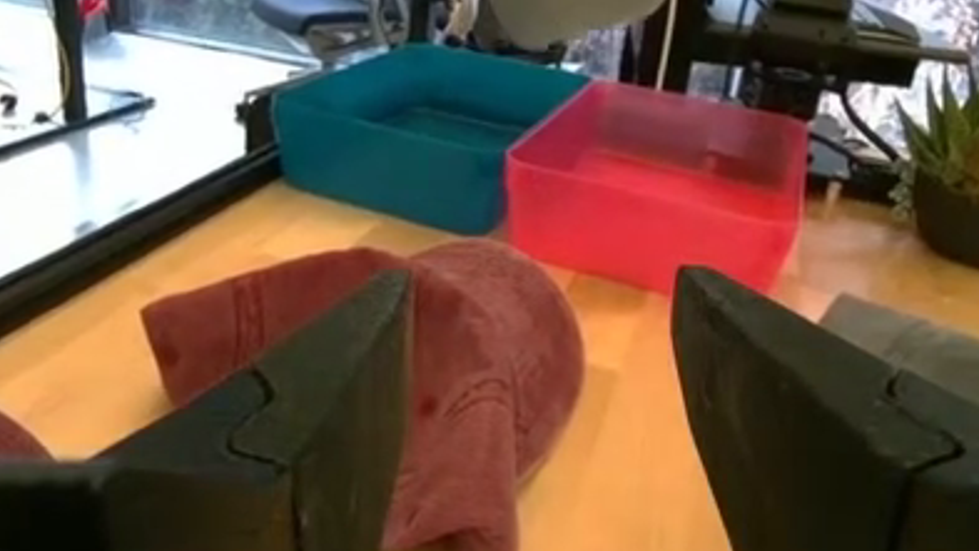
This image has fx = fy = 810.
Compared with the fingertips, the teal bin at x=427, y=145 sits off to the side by four centimetres left.
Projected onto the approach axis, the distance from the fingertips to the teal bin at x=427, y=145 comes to forty-two centimetres.
